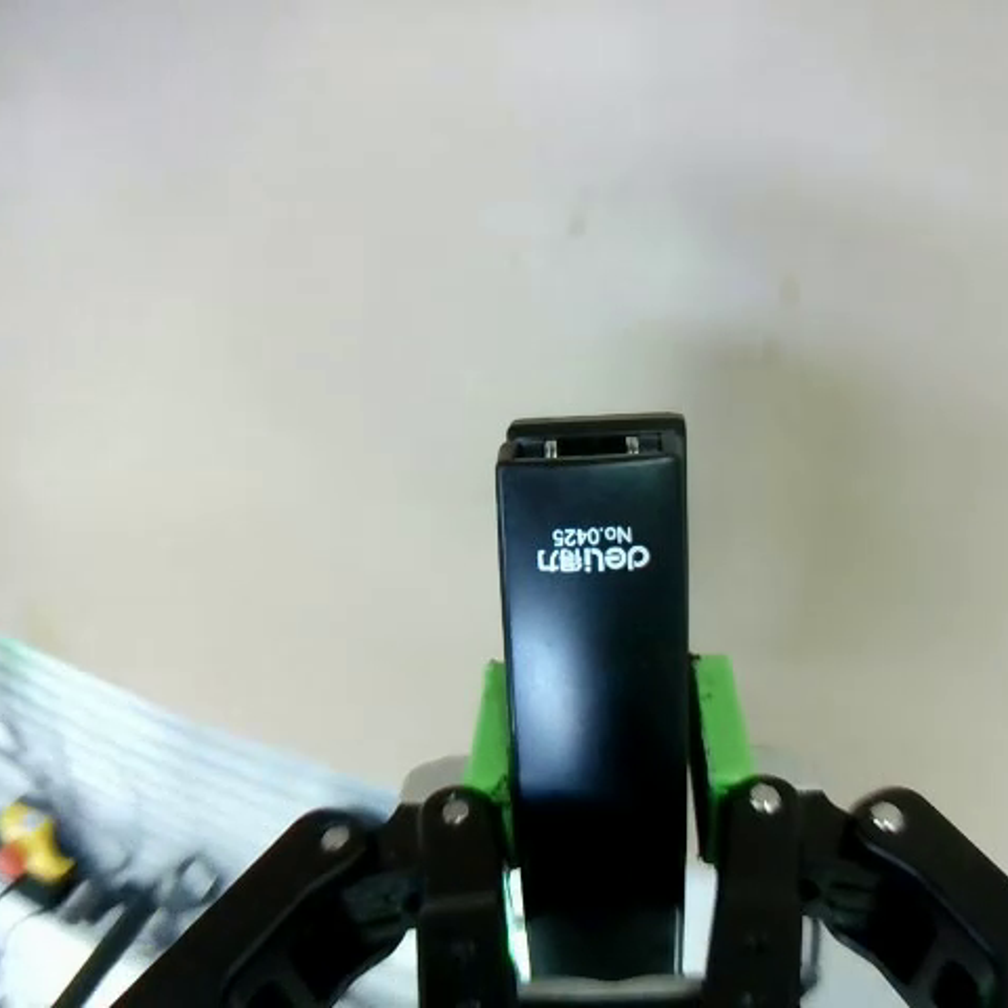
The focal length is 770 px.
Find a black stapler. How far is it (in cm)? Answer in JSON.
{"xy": [591, 633], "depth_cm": 11.5}
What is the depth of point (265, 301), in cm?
29.5
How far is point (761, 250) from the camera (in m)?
0.253
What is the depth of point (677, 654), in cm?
11.5
